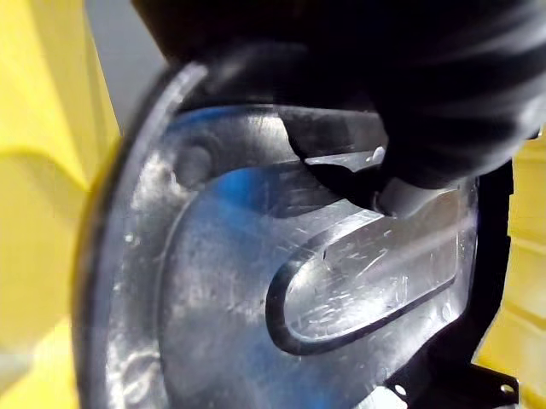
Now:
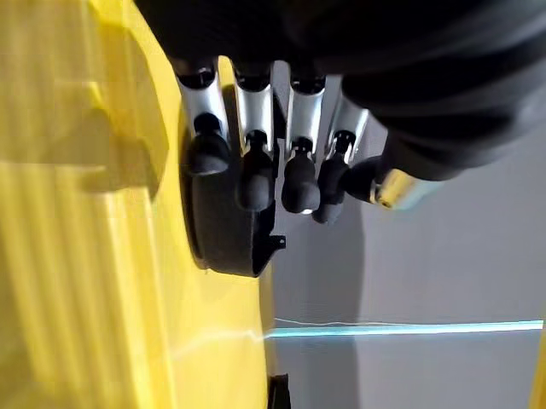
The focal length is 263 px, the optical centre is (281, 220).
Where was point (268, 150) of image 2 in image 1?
moved
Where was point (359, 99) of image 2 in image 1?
on the gripper
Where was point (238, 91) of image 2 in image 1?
moved
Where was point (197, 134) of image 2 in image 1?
moved
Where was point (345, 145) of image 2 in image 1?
moved
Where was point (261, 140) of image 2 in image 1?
moved
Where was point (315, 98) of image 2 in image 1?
moved
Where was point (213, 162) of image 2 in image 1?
moved
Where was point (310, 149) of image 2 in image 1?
moved
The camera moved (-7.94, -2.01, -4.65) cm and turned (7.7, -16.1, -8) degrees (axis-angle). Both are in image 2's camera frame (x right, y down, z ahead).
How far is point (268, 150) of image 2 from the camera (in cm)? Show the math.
In image 1: it moved, so can't triangulate
Estimated depth ≈ 12.5 cm
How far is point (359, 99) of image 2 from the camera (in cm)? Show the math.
In image 1: it moves with the camera, so can't triangulate
Estimated depth ≈ 6.3 cm
